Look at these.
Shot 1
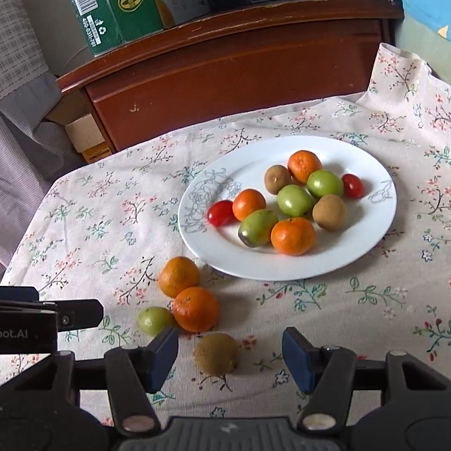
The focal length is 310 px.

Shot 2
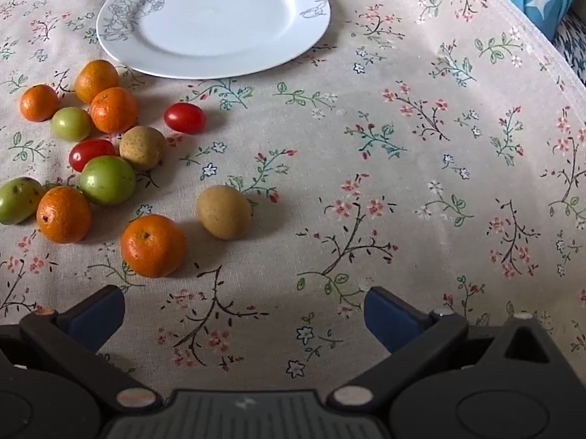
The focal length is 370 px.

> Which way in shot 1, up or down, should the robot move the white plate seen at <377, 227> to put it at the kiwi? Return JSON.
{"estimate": "down"}
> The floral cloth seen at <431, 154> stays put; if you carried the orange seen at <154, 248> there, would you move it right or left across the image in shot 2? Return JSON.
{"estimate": "right"}
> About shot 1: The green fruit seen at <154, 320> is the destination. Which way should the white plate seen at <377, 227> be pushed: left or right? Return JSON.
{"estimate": "left"}
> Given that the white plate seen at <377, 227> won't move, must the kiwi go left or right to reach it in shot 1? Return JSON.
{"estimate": "right"}
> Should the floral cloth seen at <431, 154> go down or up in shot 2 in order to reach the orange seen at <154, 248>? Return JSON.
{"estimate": "down"}
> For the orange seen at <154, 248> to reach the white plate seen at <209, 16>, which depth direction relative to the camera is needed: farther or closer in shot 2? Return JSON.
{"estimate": "farther"}
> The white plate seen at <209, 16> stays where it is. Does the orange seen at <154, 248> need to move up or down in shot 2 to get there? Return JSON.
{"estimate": "up"}
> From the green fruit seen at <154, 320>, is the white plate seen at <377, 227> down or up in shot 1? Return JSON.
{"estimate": "up"}
